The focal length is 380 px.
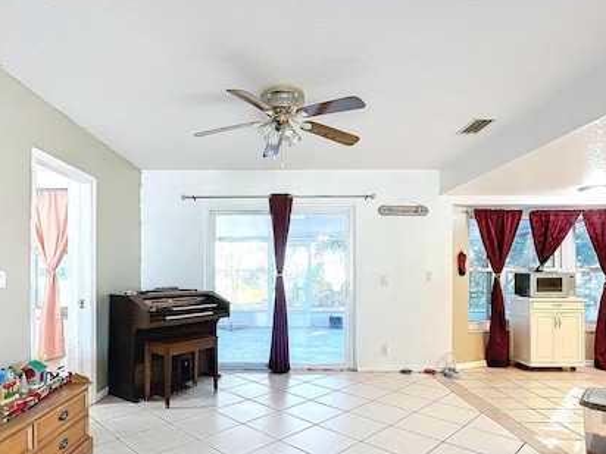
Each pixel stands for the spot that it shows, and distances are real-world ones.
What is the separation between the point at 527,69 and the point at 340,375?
3.40 meters

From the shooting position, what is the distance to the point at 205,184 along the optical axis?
183 inches

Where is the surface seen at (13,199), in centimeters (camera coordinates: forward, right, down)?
(234, -187, -17)

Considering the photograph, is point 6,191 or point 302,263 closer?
point 6,191

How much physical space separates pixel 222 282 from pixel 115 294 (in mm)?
1425

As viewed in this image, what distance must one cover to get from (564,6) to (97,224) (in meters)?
3.59

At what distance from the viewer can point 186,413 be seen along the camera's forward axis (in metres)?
3.07

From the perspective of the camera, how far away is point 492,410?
3329 mm

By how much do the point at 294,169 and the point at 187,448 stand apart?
10.6 feet

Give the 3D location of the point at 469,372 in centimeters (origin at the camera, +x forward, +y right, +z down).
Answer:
(460, 203, 181)

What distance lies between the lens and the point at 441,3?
1.79 meters

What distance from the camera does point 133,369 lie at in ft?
11.0

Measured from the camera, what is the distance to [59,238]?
4031 millimetres

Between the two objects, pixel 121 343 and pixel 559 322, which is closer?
pixel 121 343

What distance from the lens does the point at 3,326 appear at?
7.18 ft

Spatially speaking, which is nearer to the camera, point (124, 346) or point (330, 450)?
point (330, 450)

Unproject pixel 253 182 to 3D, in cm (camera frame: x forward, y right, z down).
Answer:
(469, -63, -51)

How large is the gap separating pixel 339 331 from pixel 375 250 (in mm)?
1175

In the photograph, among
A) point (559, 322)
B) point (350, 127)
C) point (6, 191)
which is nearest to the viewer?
point (6, 191)

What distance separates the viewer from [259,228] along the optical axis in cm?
481

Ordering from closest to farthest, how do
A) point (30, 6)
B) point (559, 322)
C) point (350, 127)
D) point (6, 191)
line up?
point (30, 6) → point (6, 191) → point (350, 127) → point (559, 322)

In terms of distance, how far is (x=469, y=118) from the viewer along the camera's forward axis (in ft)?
10.2

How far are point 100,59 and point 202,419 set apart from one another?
8.82ft
